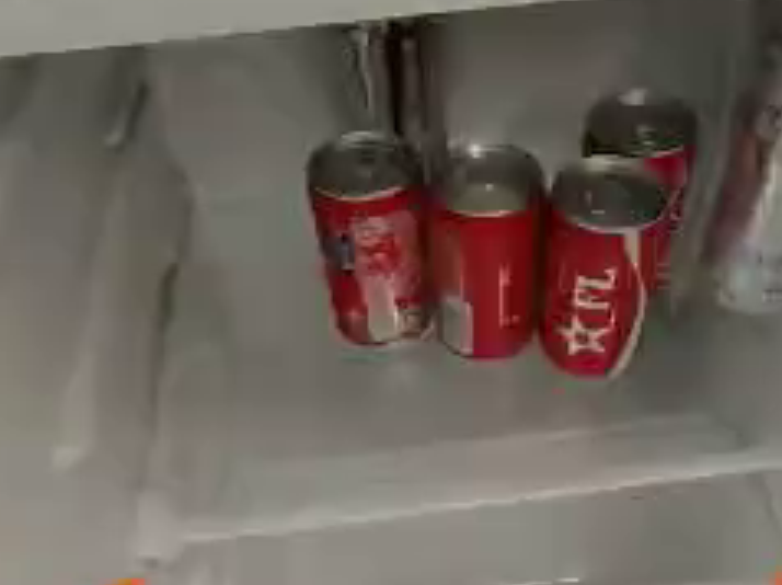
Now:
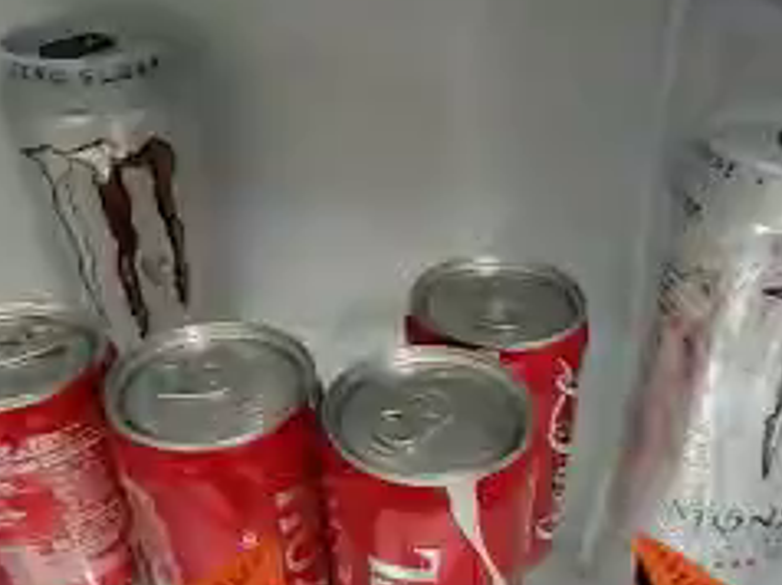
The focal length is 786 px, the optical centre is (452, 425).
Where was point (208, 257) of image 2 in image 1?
[437, 92]
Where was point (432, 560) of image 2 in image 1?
[611, 275]
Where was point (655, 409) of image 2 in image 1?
[736, 194]
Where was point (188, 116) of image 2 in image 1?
hidden
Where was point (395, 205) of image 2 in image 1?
[555, 43]
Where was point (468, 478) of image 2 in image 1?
[635, 229]
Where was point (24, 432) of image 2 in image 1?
[388, 209]
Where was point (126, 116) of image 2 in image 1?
hidden
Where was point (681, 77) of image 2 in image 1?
out of view
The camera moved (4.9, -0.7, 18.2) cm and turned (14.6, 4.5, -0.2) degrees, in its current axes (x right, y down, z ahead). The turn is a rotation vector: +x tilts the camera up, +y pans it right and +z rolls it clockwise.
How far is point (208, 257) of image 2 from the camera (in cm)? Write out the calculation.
In image 1: (437, 92)
Lens distortion: small
Without the rotation = (437, 92) rotated by (-14.6, -4.5, 0.2) degrees = (379, 309)
Parallax in x = 379 - 208 = 171 px
Pixels from centre = 379 - 452 = -73 px
Depth = (focal length · move right - pixels from centre · move ahead) / parallax = (786 · 4.9 - (-73) · 18.2) / 171 = (3851.4 - (-1328.6)) / 171 = 5180 / 171 = 30.3 cm
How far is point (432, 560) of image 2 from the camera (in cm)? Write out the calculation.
In image 1: (611, 275)
Lens distortion: small
Without the rotation = (611, 275) rotated by (-14.6, -4.5, 0.2) degrees = (546, 478)
Parallax in x = 546 - 432 = 114 px
Pixels from centre = 546 - 452 = 94 px
Depth = (focal length · move right - pixels from centre · move ahead) / parallax = (786 · 4.9 - 94 · 18.2) / 114 = (3851.4 - 1710.8) / 114 = 2140.6 / 114 = 18.8 cm
